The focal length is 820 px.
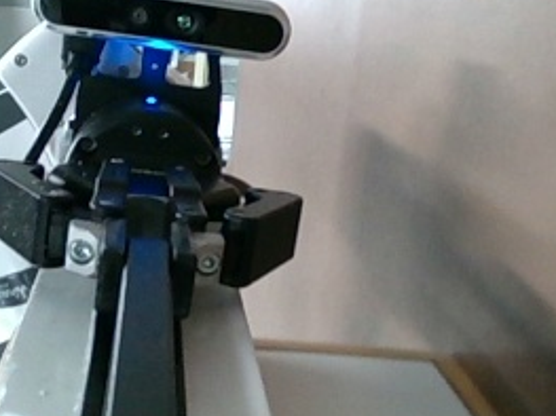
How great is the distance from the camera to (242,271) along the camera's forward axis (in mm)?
285

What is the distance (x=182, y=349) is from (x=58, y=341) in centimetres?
4.3

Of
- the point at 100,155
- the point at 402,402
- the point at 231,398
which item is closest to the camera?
the point at 231,398

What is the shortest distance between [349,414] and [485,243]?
10.2cm

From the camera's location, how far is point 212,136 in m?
0.35

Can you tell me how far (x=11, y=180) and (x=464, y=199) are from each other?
0.21 m

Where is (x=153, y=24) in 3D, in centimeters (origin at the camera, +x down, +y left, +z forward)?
(-7.6, 5.2, 33.4)

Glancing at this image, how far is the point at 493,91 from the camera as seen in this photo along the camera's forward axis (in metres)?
0.38

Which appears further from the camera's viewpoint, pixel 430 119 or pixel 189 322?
pixel 430 119

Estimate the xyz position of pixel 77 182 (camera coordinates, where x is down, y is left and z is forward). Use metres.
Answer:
(-0.009, 0.075, 0.300)

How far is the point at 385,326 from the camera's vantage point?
0.51 m

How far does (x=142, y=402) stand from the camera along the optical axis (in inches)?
6.38

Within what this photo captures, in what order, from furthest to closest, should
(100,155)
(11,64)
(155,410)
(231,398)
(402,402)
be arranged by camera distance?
1. (11,64)
2. (402,402)
3. (100,155)
4. (231,398)
5. (155,410)

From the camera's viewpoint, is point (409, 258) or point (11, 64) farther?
point (409, 258)

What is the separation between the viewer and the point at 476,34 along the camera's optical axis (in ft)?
1.31

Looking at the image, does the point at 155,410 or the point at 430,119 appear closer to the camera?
the point at 155,410

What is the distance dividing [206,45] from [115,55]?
0.04 metres

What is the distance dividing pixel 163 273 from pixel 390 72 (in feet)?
1.12

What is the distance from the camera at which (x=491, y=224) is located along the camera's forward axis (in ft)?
1.22

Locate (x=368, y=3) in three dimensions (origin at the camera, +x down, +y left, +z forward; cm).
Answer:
(-14.8, -6.5, 59.3)

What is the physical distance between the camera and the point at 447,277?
41.7 centimetres

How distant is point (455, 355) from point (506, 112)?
118 mm

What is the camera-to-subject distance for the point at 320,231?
698mm
